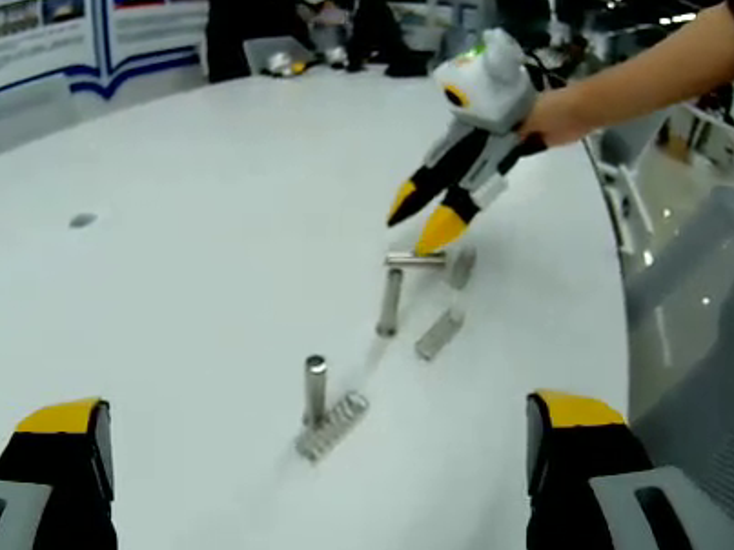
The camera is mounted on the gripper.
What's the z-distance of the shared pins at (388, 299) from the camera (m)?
~0.279 m
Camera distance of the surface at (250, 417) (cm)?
~22.9 cm
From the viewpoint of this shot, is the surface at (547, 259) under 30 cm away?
no
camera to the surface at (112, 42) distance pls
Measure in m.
~1.548 m
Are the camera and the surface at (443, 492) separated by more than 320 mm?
no
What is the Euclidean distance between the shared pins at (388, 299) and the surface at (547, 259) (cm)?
~22.4 cm
